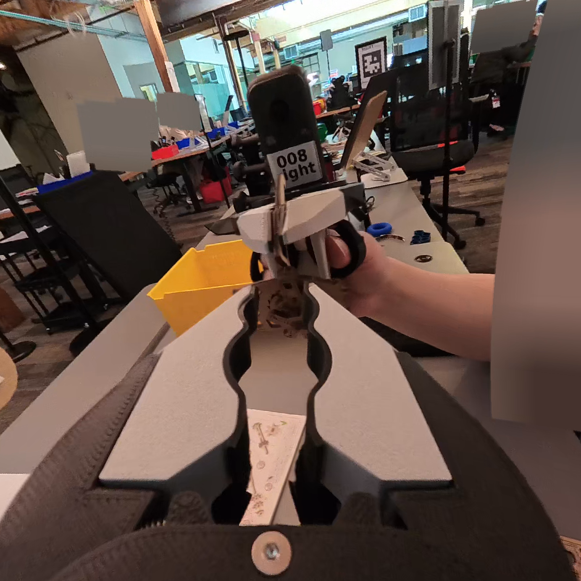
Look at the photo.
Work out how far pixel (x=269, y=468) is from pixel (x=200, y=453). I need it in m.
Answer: 0.336
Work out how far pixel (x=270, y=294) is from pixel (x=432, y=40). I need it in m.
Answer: 1.843
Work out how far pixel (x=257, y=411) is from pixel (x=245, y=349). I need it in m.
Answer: 0.360
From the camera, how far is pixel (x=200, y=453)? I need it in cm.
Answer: 6.5
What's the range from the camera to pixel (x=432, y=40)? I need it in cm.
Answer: 154.8
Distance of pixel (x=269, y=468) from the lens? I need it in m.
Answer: 0.357
